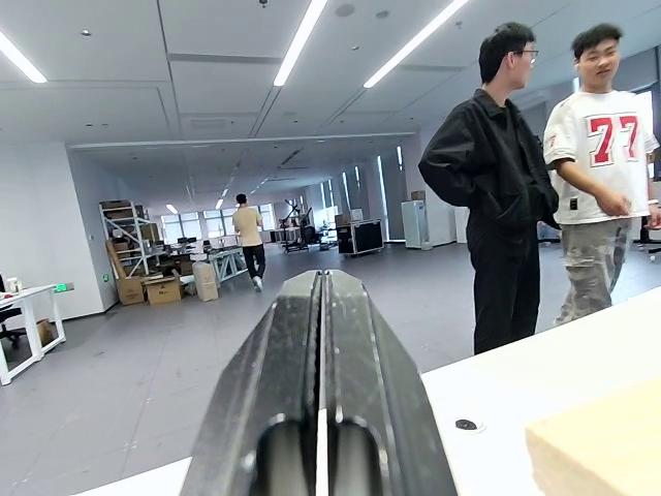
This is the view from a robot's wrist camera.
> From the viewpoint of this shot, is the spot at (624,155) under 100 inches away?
Yes.
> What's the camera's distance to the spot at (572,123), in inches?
The depth is 53.7 inches.
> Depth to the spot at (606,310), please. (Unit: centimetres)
Approximately 76.0 centimetres.
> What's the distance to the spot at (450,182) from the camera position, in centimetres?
That's 118.0 centimetres.
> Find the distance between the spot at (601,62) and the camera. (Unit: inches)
Roughly 49.4 inches.
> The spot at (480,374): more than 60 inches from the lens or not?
No.
